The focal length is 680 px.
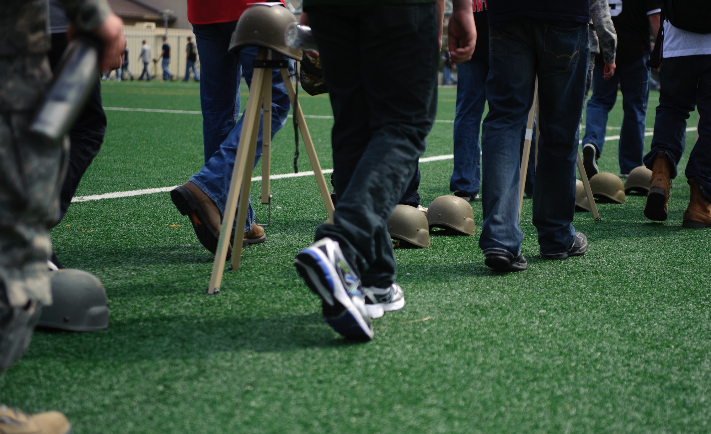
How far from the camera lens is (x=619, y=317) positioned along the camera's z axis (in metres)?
2.43

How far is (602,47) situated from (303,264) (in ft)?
10.1

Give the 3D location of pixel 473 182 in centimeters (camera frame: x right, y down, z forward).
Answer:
(89, -26, 508)

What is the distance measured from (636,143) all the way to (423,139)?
16.2 feet

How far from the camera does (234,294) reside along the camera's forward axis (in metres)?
2.58

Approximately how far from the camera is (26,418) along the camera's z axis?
143 cm

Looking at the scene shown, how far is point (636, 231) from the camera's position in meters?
4.08

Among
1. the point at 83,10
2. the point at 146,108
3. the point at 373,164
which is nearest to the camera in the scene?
the point at 83,10

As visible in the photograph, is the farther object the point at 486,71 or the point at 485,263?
the point at 486,71

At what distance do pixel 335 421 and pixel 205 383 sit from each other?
39cm

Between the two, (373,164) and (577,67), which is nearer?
(373,164)

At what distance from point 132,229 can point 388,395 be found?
2.43 m

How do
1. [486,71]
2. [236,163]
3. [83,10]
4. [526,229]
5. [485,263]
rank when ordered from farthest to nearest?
[486,71], [526,229], [485,263], [236,163], [83,10]

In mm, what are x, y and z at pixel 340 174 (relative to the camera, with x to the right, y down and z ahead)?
(-53, -147, 2324)

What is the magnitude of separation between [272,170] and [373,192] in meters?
4.33

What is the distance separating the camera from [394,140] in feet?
6.76

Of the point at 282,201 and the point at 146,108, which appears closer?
the point at 282,201

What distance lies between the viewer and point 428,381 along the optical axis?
5.95 feet

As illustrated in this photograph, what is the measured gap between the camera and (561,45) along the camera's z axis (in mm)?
2953

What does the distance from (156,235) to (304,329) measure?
5.55ft

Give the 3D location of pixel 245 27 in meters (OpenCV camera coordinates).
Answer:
(-0.41, -0.70, 2.50)

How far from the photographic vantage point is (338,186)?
7.75 ft

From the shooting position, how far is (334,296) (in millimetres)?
1896
